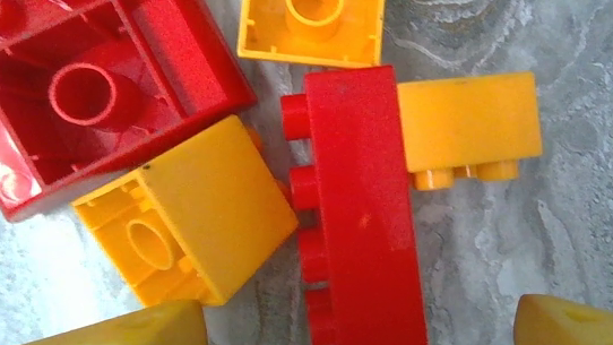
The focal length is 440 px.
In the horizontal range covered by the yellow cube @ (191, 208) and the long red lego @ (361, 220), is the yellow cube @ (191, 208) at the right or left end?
left
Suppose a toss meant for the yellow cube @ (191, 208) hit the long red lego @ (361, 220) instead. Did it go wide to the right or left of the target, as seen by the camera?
right
